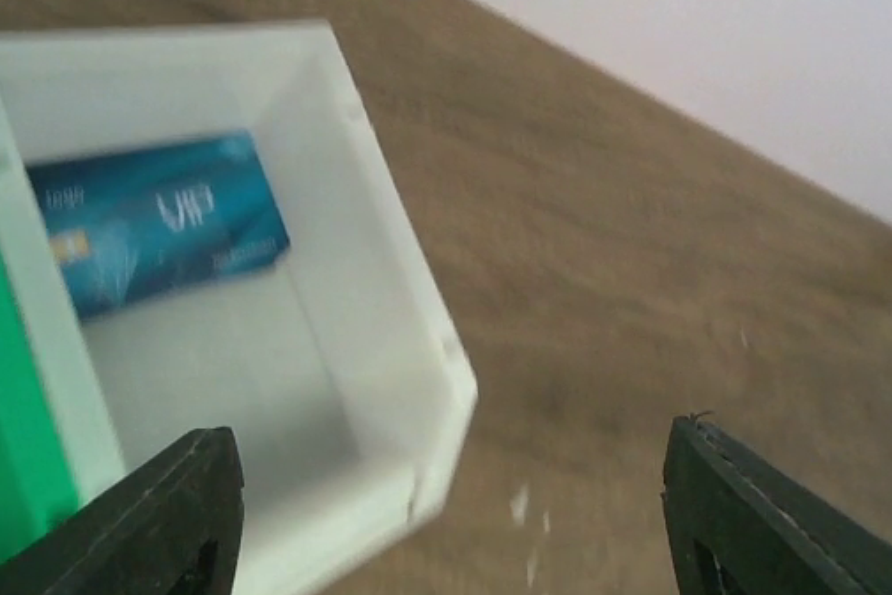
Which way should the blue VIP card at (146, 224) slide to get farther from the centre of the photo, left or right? Left
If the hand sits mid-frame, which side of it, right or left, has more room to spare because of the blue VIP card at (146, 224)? Right
